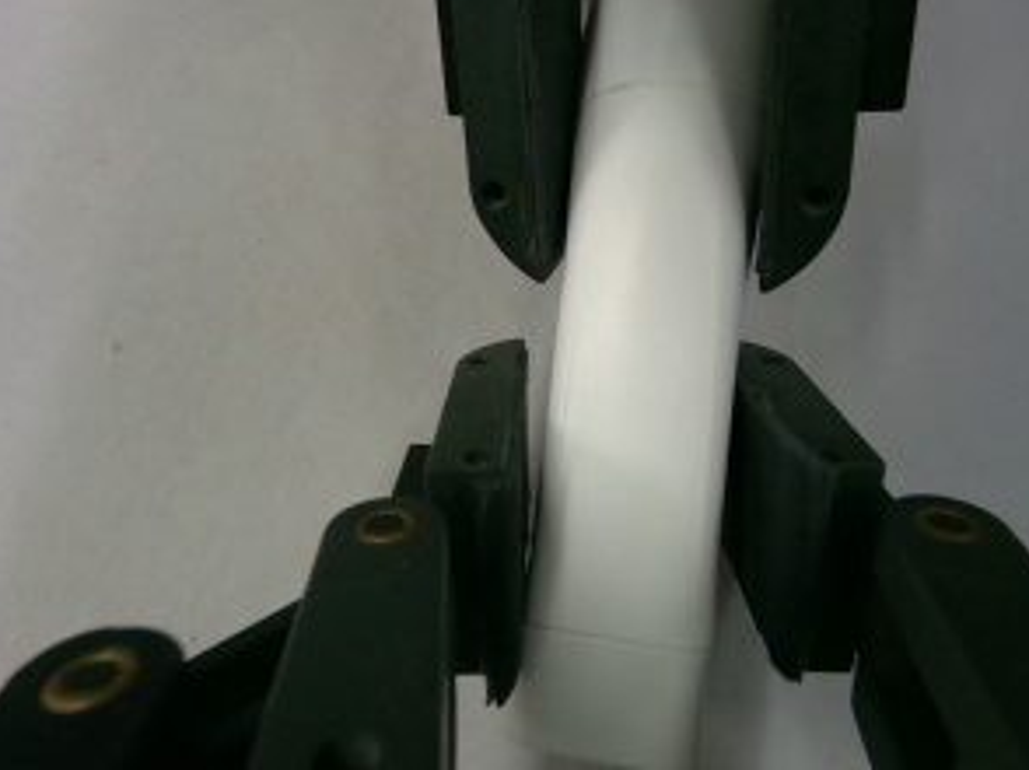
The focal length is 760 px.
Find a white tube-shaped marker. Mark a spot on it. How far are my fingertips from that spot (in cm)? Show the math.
Where the fingertips would meet: pixel (621, 401), depth ≈ 11.4 cm
White tube-shaped marker: pixel (621, 607), depth ≈ 7.1 cm
Forward = object depth - fingertip depth = 7.1 - 11.4 = -4.3 cm
Right of the fingertips ≈ -0.4 cm
Down from the fingertips ≈ 1.7 cm
Total distance = sqrt(forward^2 + right^2 + down^2) = sqrt((-4.3)^2 + (-0.4)^2 + 1.7^2) = 4.6 cm
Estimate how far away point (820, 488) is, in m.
0.067
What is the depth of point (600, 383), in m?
0.075
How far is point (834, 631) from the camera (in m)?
0.069
